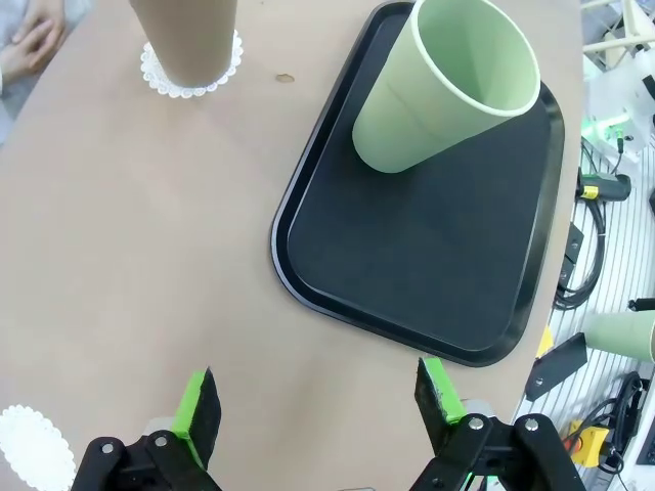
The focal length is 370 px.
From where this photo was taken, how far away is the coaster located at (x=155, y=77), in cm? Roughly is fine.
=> about 29 cm
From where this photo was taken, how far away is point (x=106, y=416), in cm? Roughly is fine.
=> about 26 cm
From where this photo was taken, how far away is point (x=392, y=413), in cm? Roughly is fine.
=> about 31 cm
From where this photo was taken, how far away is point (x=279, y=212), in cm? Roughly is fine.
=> about 29 cm
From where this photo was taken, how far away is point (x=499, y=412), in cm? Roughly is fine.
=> about 33 cm
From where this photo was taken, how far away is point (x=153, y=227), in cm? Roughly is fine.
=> about 28 cm
